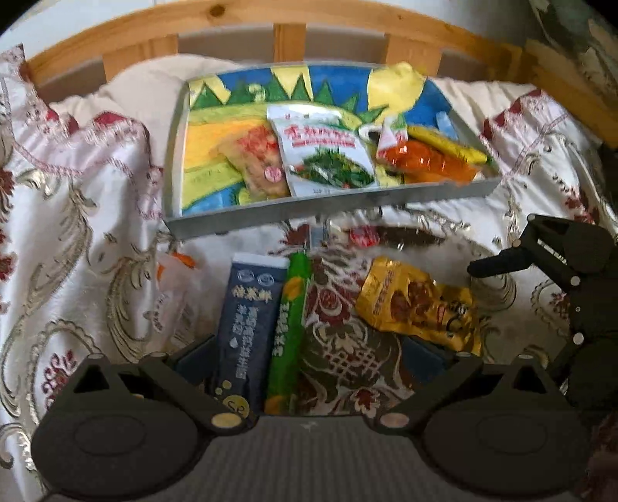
- How far into the scene is the dark blue packet located at (x=247, y=328), counting from the camera? Round it.
- 0.18 m
- Which is at less depth: the tray located at (x=328, y=203) or the spot at (x=114, y=246)?
- the spot at (x=114, y=246)
- Is the spot at (x=141, y=129) more distant from the camera than 0.4 m? Write 1 for yes and 0 for no.
- 0
- Work out how far the spot at (x=442, y=281) is from the camera's viewpoint. Round it.
- 0.22 m
- Tell me the distance from the viewpoint to the spot at (x=119, y=295). Round it.
- 0.17 m
- is the spot at (x=492, y=61) behind the spot at (x=172, y=51) depth-wise
Write 1 for yes and 0 for no.
- 1
